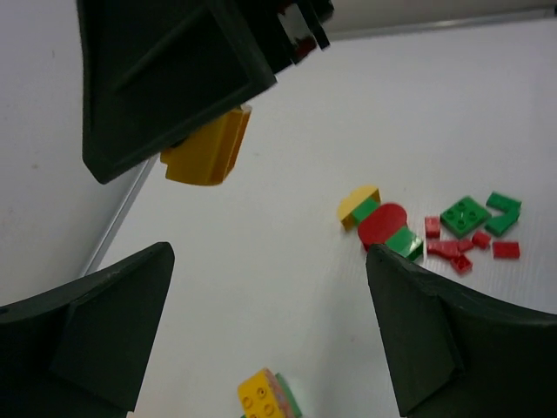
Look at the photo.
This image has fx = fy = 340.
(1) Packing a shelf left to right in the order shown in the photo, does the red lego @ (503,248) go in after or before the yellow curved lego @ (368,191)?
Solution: after
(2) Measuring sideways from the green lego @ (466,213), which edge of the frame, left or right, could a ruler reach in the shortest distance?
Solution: right
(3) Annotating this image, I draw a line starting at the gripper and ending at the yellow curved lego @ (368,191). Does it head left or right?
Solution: right
